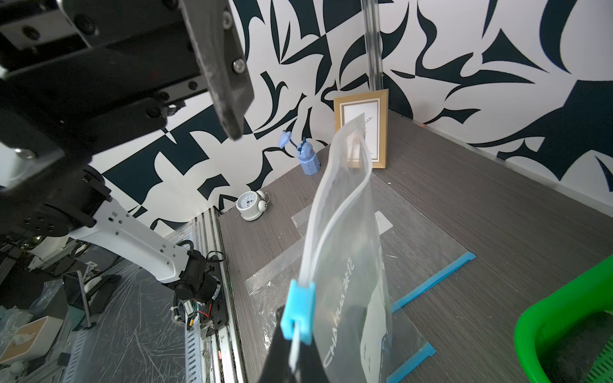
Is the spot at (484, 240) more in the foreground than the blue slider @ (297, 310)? no
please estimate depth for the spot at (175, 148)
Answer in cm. 65.9 cm
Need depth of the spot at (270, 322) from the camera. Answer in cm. 47.8 cm
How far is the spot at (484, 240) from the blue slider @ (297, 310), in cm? 50.1 cm
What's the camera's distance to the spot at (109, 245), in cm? 36.2 cm
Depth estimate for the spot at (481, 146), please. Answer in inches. 22.1 in
